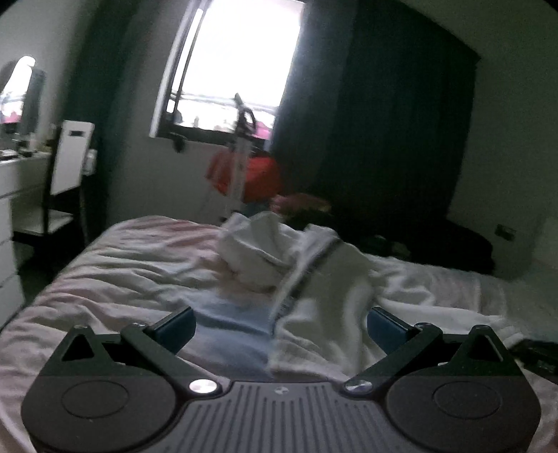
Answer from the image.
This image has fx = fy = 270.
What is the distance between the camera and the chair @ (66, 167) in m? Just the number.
0.963
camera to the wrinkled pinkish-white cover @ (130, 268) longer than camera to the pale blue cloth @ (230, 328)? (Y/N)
Y
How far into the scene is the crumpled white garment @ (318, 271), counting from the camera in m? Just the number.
0.458
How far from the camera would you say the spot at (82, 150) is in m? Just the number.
1.070
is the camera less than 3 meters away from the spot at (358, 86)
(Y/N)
Y
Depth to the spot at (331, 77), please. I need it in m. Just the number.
1.589
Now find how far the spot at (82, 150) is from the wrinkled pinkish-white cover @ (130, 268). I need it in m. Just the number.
1.081
